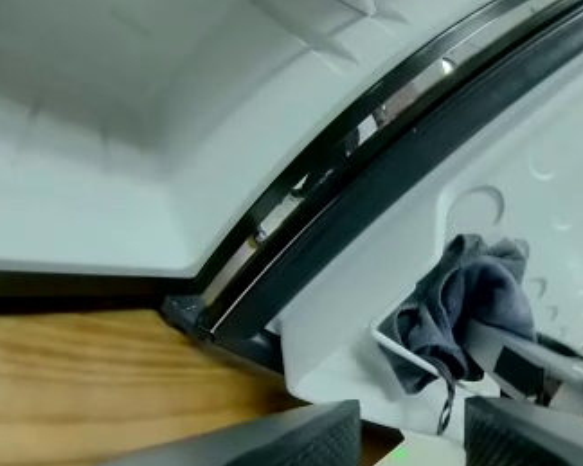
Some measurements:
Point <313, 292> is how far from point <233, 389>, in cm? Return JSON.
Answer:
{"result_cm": 11}
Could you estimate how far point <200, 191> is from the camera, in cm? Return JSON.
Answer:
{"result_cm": 21}
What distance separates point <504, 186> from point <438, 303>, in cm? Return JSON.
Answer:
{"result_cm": 10}
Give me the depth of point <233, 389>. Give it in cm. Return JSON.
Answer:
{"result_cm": 21}
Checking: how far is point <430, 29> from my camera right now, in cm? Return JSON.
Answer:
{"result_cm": 13}
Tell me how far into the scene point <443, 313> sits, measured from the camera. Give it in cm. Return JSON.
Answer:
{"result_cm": 16}
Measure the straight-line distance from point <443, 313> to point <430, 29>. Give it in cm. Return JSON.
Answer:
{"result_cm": 19}
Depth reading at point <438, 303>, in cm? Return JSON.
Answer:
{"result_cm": 16}
